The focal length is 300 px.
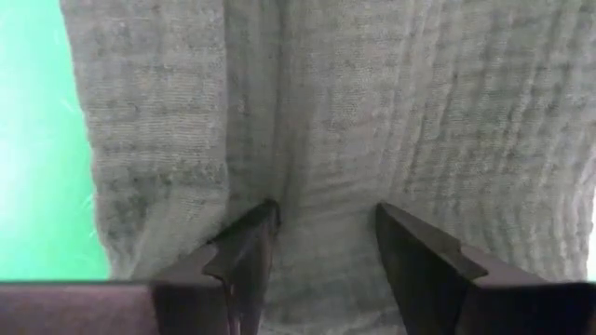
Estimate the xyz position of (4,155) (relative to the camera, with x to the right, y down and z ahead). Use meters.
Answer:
(-0.085, -0.004, 0.087)

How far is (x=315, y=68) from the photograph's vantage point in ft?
0.295

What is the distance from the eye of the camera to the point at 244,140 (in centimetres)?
9.7

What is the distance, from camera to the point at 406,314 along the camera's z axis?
0.292ft

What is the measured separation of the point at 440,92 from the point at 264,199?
0.068 m

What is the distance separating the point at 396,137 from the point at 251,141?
48 millimetres

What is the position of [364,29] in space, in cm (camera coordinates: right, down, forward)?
(1.9, -4.0, 8.7)

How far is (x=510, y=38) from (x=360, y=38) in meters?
0.048

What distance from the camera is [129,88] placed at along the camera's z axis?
0.083m

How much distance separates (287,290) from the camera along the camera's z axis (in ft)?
0.359

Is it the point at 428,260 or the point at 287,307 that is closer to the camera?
the point at 428,260

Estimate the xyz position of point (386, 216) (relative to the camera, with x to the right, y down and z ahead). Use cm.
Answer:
(2.8, 1.5, 9.7)

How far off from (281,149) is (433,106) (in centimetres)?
5.2

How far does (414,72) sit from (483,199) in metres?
0.055

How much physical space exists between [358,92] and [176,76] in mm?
54

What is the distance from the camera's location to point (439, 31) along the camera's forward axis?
3.63 inches

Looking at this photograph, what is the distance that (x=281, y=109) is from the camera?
3.73 inches

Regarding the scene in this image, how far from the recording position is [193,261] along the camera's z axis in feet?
0.207

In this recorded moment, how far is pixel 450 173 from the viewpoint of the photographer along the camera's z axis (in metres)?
0.107
